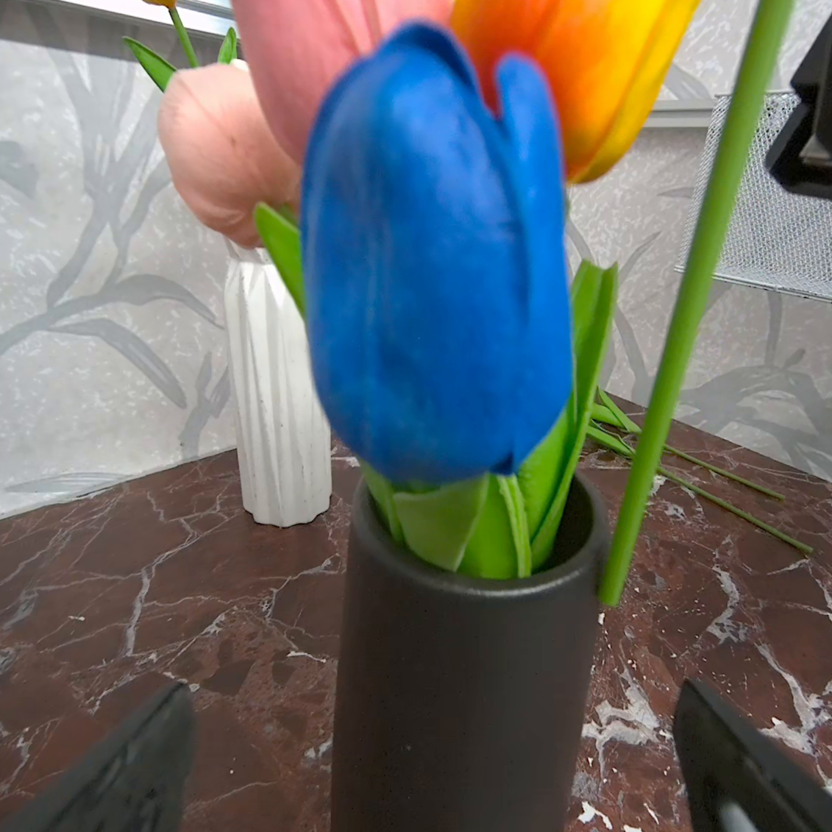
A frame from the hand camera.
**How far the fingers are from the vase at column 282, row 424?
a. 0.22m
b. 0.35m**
b

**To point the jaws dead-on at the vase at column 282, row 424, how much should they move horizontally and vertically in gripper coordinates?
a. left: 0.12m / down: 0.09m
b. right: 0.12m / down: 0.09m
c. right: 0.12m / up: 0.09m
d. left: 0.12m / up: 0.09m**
a

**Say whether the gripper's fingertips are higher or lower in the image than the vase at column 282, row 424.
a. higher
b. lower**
b

